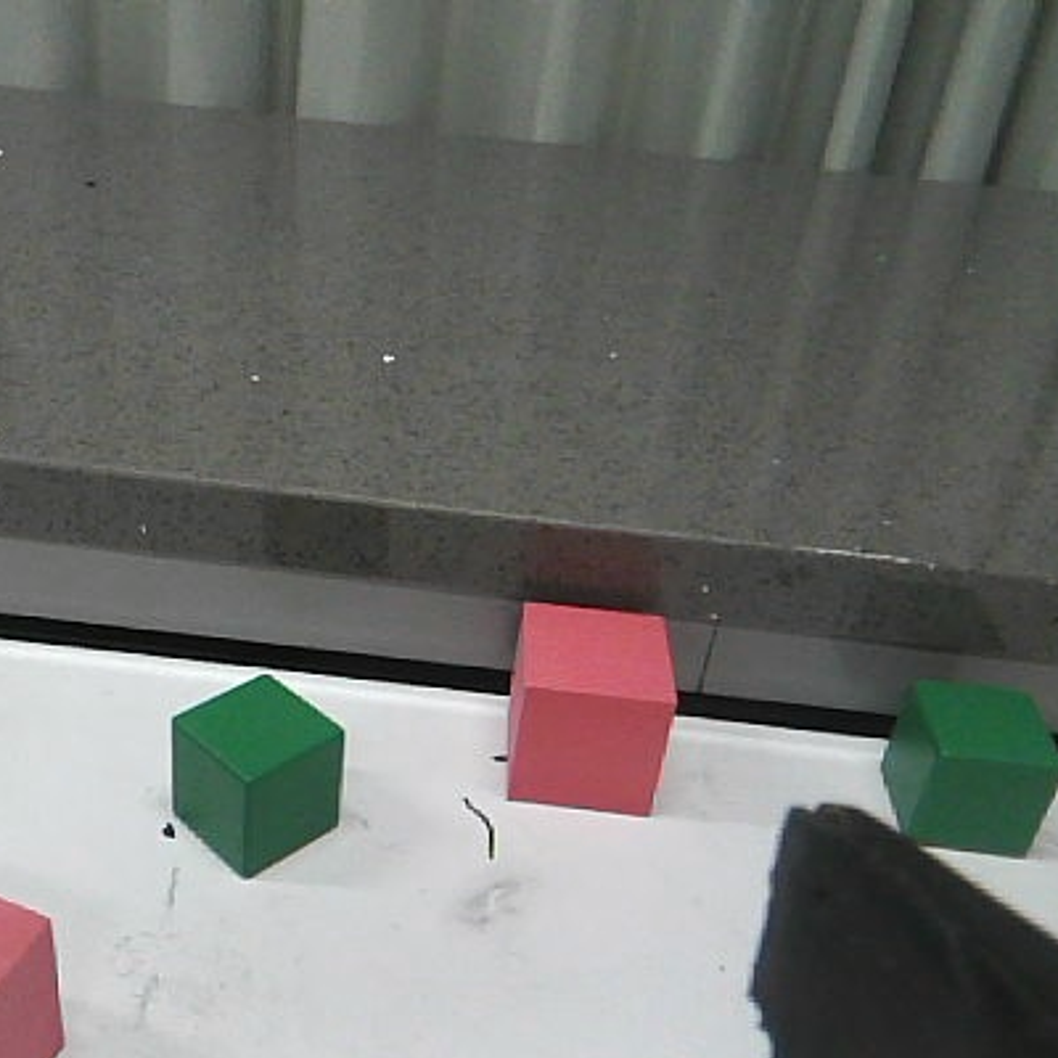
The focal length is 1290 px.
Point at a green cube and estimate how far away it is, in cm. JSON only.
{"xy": [257, 755], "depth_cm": 47.8}
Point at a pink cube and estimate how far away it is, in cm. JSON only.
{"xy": [593, 699], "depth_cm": 50.4}
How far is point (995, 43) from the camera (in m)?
1.008
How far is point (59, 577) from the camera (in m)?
0.596
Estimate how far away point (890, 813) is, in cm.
54.7
